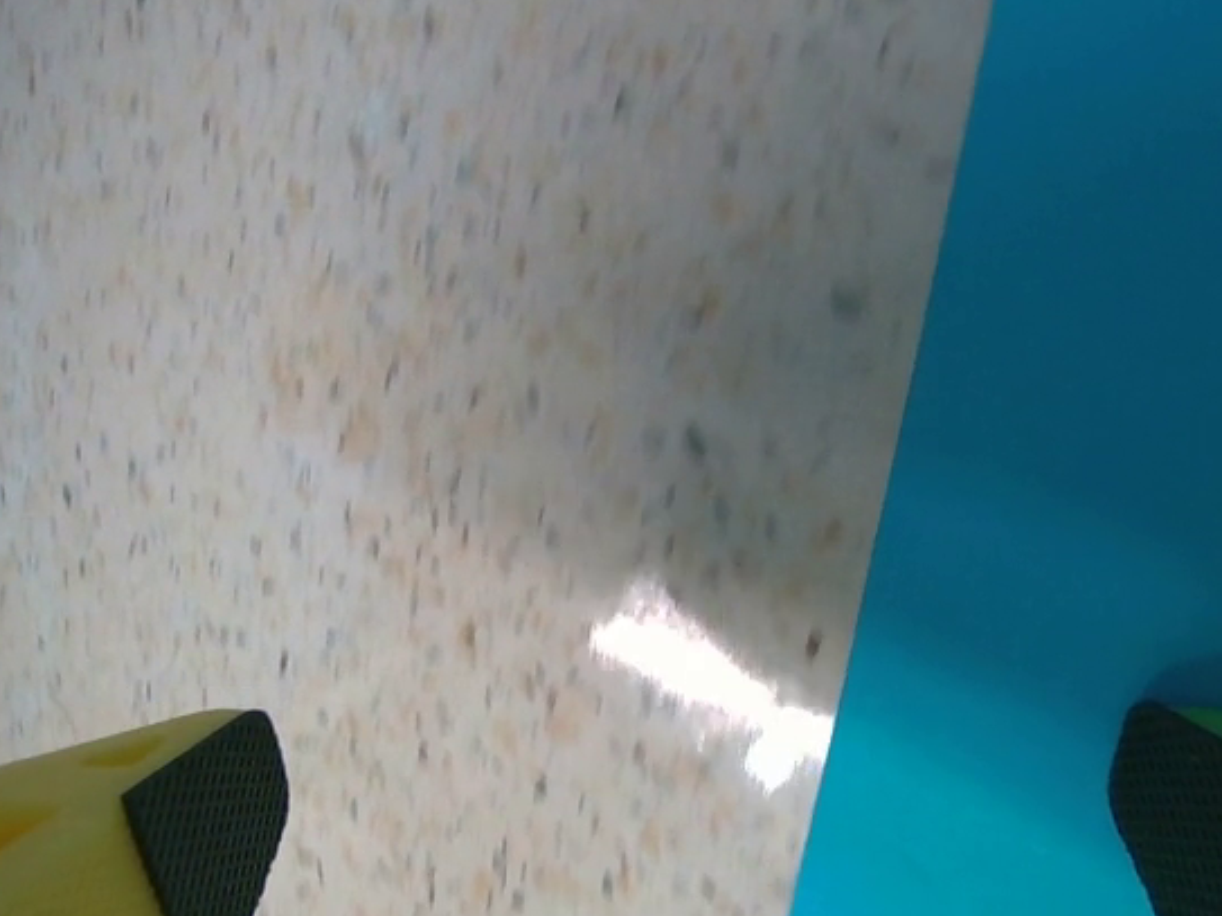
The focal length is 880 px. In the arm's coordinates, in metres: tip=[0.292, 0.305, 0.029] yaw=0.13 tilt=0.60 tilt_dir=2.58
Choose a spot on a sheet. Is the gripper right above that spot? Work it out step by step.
Sheet: pixel (1160, 329)
Spot straight below the gripper: (781, 684)
Gap right in the picture ≈ 0.042 m
Gap up in the picture ≈ 0.044 m
Picture right, in the arm's axes = (cos(yaw), sin(yaw)) = (cos(0.13), sin(0.13)) = (0.992, 0.130)
Picture up, in the arm's axes = (-sin(yaw), cos(yaw)) = (-0.130, 0.992)
Move = gap right × picture right + gap up × picture up = 0.042 × (0.992, 0.130) + 0.044 × (-0.130, 0.992) = (0.036, 0.049) m
New position = tip + move = (0.292, 0.305) + (0.036, 0.049) = (0.328, 0.354) m
Distance to move = √(0.036² + 0.049²) = 0.061 m
Lined up (within 0.02 m)? 0.061 ≥ 0.02, so no
